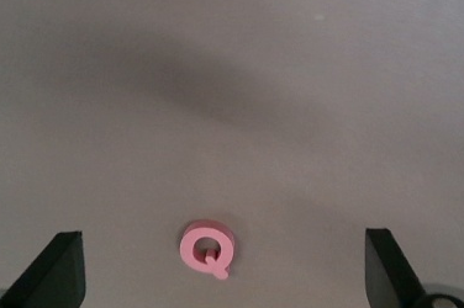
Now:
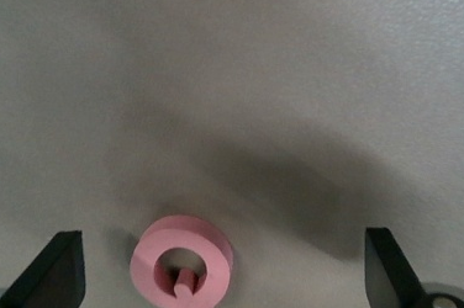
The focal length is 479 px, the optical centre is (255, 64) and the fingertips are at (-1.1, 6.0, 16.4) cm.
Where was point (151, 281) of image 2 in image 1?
[191, 256]
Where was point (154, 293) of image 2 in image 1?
[194, 262]
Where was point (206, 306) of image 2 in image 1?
[224, 266]
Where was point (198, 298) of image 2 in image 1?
[218, 263]
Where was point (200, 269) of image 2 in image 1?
[218, 246]
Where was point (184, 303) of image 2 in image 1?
[212, 266]
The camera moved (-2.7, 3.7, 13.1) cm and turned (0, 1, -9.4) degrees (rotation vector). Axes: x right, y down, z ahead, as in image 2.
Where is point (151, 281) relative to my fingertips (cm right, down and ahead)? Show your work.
In image 1: (191, 256)
Lens distortion: small
With the camera's turn undone = (191, 256) rotated by (0, -1, 9.4) degrees = (152, 243)
Shift in y = 243 − 281 = -38 px
Pixels from centre = 243 − 64 = 179 px
Depth = (focal length × move down − pixels from centre × move ahead) / shift = (479 × 3.7 − 179 × 13.1) / (-38) = (1772.3 − 2344.9) / (-38) = -572.6 / (-38) = 15.1 cm
Right of the camera = (x − centre x) × depth / focal length = (151 − 255) × 15.1 / 479 = -3.3 cm
Down from the camera = (y − centre y) × depth / focal length = (281 − 64) × 15.1 / 479 = 6.8 cm
Offset = (right, down, depth) − fingertips = (-3.3, 6.8, 15.1) − (-1.1, 6.0, 16.4) = (-2.2, 0.8, -1.3) cm
Between the fingers? maybe
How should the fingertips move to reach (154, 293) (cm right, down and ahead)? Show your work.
In image 1: (194, 262)
Lens distortion: small
With the camera's turn undone = (194, 262) rotated by (0, -1, 9.4) degrees = (154, 249)
Shift in y = 249 − 293 = -44 px
Pixels from centre = 249 − 64 = 185 px
Depth = (focal length × move down − pixels from centre × move ahead) / shift = (479 × 3.7 − 185 × 13.1) / (-44) = (1772.3 − 2423.5) / (-44) = -651.2 / (-44) = 14.8 cm
Right of the camera = (x − centre x) × depth / focal length = (154 − 255) × 14.8 / 479 = -3.1 cm
Down from the camera = (y − centre y) × depth / focal length = (293 − 64) × 14.8 / 479 = 7.1 cm
Offset = (right, down, depth) − fingertips = (-3.1, 7.1, 14.8) − (-1.1, 6.0, 16.4) = (-2.0, 1.1, -1.6) cm
Between the fingers? maybe
